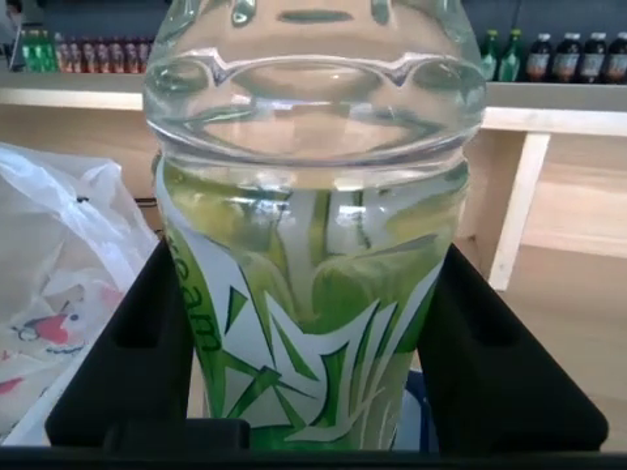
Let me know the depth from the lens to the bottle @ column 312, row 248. Approximately 2.9 inches
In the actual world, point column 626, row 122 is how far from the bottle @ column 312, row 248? Approximately 15.0 inches
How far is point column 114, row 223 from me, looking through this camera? Approximately 13.7 inches
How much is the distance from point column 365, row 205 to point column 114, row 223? Approximately 12.9 inches
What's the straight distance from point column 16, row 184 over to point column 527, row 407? Approximately 16.4 inches
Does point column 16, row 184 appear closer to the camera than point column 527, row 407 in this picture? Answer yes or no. No
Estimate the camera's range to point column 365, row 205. Approximately 2.9 inches
